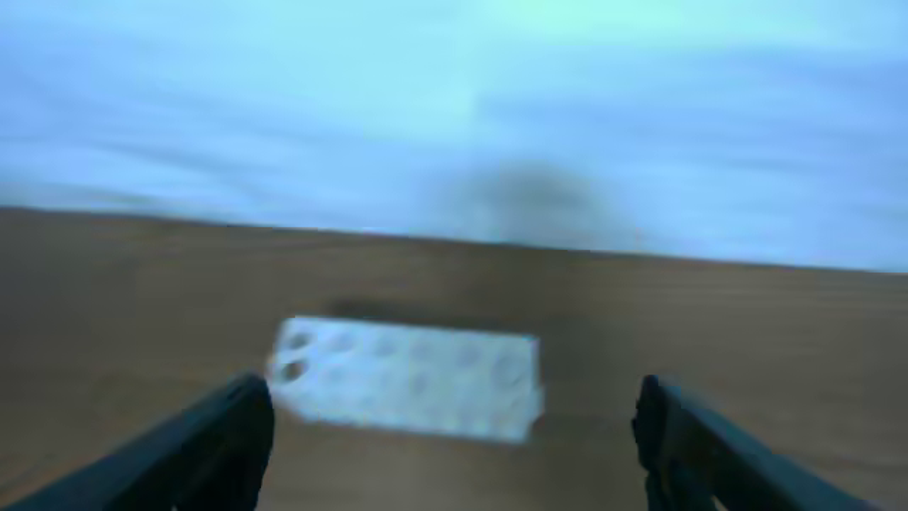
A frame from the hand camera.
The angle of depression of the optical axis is 57 deg.
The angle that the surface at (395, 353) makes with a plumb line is 84 deg.
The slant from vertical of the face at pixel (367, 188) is 1 deg.
